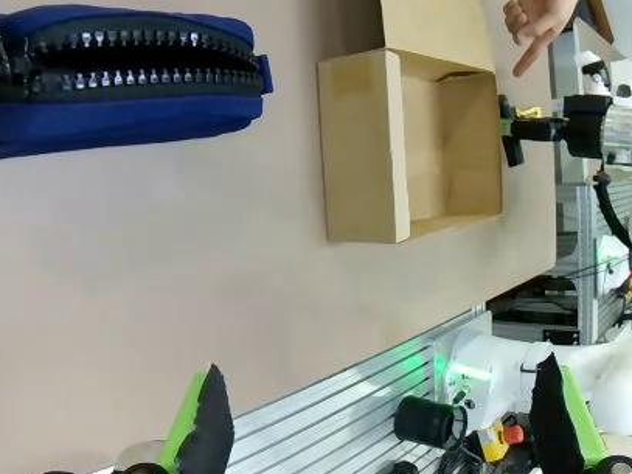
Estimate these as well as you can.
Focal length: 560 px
[request] Pick the farther one: the surface at column 548, row 157 or the surface at column 457, row 294.
1. the surface at column 548, row 157
2. the surface at column 457, row 294
[reply] 1. the surface at column 548, row 157
[request] camera to the surface at column 224, row 36 distance pls
1. 687 mm
2. 166 mm
3. 1397 mm
4. 338 mm
[reply] 4. 338 mm
[request] Do you think the surface at column 2, row 331 or the surface at column 362, row 10 is closer to the camera?
1. the surface at column 362, row 10
2. the surface at column 2, row 331
[reply] 2. the surface at column 2, row 331
[request] Distance from the surface at column 388, row 230 to the surface at column 548, row 157?
1. 375 mm
2. 653 mm
[reply] 2. 653 mm
[request] what depth is the surface at column 388, row 230 at
1. 144 mm
2. 273 mm
3. 979 mm
4. 516 mm
[reply] 4. 516 mm
[request] please estimate depth for the surface at column 227, row 230
1. 296 mm
2. 478 mm
[reply] 2. 478 mm
